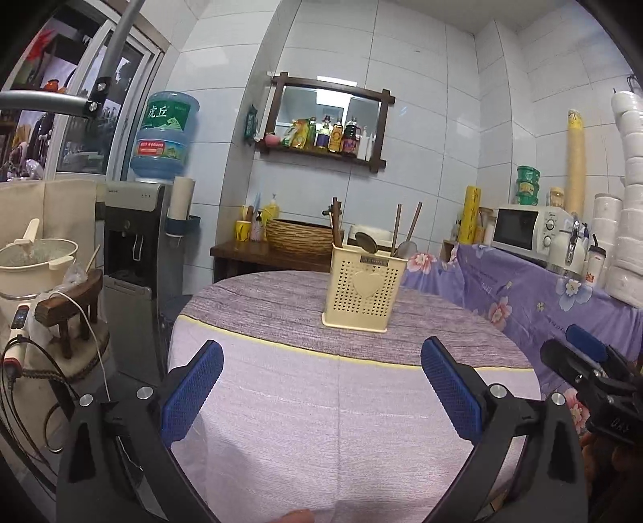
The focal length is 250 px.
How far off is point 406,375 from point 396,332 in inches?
6.08

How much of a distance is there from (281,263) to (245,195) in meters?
0.614

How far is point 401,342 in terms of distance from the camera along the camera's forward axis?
442mm

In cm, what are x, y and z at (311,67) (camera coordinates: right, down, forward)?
(-7.0, -130.6, 119.3)

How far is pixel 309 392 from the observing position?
27.7 cm

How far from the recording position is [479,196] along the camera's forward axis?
119.7 cm

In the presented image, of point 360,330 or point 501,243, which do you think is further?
point 501,243

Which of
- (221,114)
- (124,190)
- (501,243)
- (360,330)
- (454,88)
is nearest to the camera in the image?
(360,330)

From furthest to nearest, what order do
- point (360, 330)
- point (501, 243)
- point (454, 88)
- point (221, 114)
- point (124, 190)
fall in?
point (454, 88) > point (501, 243) > point (221, 114) > point (124, 190) > point (360, 330)

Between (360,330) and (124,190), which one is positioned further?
(124,190)

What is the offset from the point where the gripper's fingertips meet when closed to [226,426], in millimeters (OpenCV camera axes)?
(-94, 120, 65)

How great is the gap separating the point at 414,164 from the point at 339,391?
1.460m

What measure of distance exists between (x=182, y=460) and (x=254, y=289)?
465 mm

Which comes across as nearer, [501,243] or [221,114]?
[221,114]

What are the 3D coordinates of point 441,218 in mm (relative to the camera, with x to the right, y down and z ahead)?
(771, -336, 1445)

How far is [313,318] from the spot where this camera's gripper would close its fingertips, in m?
0.366

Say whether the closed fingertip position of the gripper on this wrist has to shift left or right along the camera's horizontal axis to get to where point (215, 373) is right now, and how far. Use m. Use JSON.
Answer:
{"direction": "left", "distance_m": 0.048}

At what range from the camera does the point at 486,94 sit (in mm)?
1141

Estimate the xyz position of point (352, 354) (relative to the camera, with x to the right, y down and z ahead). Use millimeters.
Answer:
(49, 136, 381)

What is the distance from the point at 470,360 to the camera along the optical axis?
38.5cm

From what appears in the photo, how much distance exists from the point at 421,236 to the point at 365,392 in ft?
4.484

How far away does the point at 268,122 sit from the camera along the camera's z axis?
126.1 centimetres

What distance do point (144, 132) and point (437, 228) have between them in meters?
1.685

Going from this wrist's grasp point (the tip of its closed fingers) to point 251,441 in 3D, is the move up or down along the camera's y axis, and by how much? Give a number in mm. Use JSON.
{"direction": "down", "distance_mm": 127}

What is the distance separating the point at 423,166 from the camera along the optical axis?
1366 millimetres

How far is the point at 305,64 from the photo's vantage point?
1188 millimetres

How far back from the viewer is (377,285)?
0.447 metres
